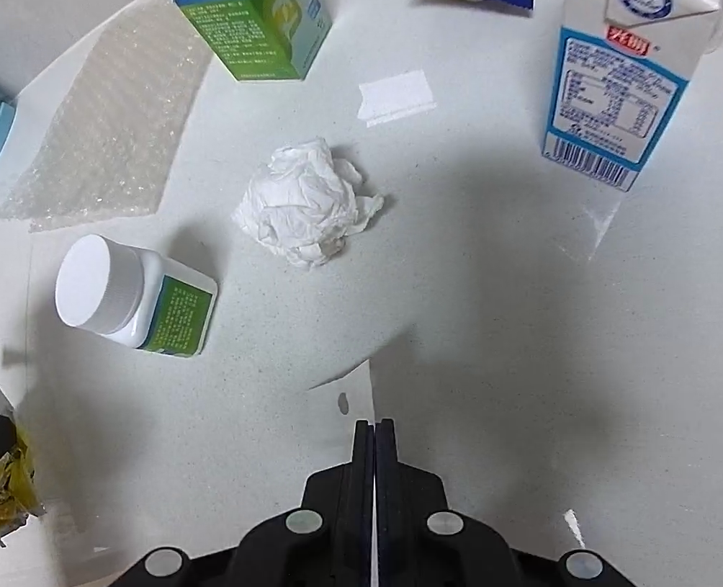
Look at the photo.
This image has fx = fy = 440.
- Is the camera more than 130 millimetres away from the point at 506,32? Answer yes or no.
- Yes.
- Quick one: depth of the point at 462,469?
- 156 millimetres.
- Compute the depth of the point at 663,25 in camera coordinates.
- 79 millimetres.
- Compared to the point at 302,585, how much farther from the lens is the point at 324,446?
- 111 millimetres.
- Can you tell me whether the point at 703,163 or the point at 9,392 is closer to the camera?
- The point at 703,163.
